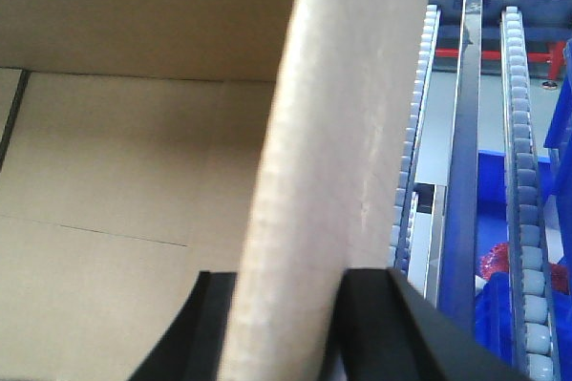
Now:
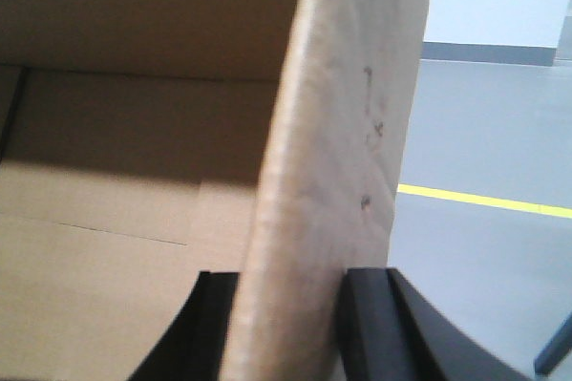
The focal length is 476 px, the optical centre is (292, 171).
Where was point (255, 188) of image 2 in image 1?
[254, 190]
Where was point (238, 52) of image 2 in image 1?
[237, 55]
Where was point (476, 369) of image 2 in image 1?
on the gripper
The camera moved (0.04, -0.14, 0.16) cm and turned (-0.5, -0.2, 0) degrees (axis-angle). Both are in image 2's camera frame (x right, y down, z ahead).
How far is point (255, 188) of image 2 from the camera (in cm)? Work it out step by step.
Same point in image 1: (254, 190)
Lens distortion: small
With the camera's turn undone = (254, 190) rotated by (0.5, 0.2, 0) degrees = (256, 186)
Parallax in y = 186 - 188 = -2 px, too small to triangulate
Depth by eye ≈ 33.9 cm
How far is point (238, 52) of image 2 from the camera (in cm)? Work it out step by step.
Same point in image 1: (237, 55)
Lens distortion: small
With the camera's turn undone = (237, 55) rotated by (0.5, 0.2, 0) degrees = (239, 51)
Parallax in x = 239 - 238 = 1 px, too small to triangulate
Depth by eye ≈ 31.1 cm
